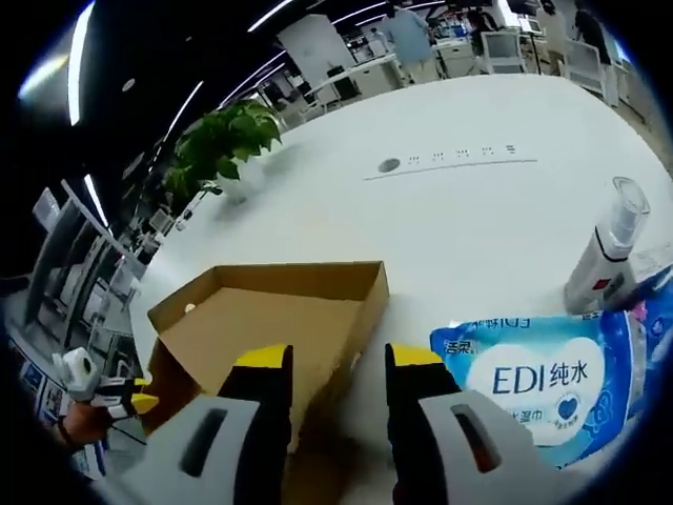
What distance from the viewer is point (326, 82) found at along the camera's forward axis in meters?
2.70

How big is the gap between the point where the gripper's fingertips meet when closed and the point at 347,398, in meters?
0.09

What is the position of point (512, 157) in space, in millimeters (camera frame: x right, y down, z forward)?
(257, -134, 229)

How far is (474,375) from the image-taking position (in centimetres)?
10.0

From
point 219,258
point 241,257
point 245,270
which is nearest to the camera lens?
point 245,270

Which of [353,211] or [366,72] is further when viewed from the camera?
[366,72]

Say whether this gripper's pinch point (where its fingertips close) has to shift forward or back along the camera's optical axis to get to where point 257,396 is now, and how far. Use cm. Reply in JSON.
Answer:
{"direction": "back", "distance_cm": 6.6}

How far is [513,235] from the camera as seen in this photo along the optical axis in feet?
0.57

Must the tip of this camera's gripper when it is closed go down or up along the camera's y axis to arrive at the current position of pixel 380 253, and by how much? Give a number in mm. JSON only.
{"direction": "up", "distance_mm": 51}

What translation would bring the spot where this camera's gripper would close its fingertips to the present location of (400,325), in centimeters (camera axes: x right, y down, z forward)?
(4.6, 1.5, 6.1)

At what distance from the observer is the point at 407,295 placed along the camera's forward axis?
204mm

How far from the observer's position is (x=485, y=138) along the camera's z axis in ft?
0.92

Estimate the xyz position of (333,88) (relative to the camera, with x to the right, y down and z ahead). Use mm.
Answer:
(-68, -3011, 3390)

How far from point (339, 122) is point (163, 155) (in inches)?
239.06

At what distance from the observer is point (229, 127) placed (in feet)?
1.51

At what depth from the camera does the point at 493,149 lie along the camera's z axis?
256 millimetres

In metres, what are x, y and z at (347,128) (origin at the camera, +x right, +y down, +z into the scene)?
(0.029, -0.350, 0.581)

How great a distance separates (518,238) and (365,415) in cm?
22.2

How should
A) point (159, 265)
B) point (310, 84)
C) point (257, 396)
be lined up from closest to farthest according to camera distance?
point (257, 396), point (159, 265), point (310, 84)

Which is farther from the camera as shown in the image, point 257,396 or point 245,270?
point 245,270

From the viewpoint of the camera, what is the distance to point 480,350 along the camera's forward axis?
0.11 metres

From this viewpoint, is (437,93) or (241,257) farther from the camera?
(437,93)

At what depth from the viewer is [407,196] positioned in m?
0.29

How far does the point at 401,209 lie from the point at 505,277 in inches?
6.19

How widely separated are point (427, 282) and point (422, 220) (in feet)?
0.28

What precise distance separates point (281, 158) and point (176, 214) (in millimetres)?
5120

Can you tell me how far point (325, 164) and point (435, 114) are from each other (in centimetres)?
28.9
